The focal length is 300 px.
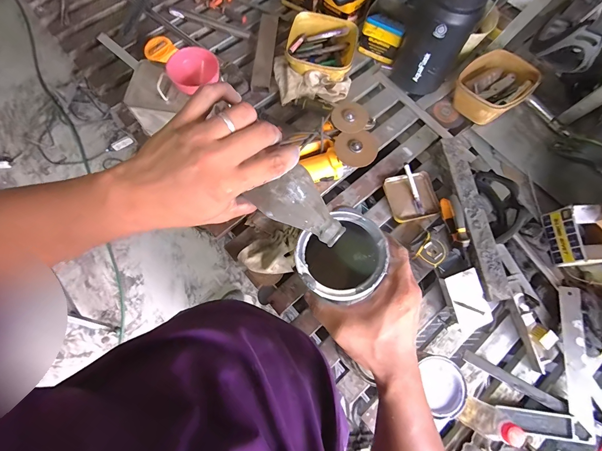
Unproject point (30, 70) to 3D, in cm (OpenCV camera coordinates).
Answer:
(-157.2, -90.0, 174.4)

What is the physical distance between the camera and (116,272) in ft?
4.920

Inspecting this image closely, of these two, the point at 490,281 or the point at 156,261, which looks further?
the point at 156,261

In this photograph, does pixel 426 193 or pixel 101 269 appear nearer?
pixel 426 193

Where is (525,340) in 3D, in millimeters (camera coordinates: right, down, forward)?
(489, 251, 652)

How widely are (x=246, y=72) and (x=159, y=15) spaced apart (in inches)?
12.25

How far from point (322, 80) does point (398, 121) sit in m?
0.231

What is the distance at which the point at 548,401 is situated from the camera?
0.609m

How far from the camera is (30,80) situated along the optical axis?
173.7 centimetres

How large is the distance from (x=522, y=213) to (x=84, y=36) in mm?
1250

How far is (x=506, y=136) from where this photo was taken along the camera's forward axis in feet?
2.585

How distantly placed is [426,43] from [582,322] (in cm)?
69.3

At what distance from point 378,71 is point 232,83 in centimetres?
40.4

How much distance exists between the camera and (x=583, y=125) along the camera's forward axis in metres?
0.751

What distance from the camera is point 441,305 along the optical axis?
657 millimetres

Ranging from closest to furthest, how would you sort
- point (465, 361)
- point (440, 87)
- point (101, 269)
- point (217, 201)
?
point (217, 201), point (465, 361), point (440, 87), point (101, 269)

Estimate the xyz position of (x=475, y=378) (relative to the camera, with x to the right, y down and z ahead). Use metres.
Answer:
(0.368, 0.324, 0.631)

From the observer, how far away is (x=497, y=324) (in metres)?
0.662

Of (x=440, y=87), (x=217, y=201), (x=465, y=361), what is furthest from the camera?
(x=440, y=87)

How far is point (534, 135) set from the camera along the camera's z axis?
79.5 centimetres

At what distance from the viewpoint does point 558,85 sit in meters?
0.862

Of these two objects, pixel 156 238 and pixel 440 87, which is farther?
pixel 156 238

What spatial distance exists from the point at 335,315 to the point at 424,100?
2.343 ft
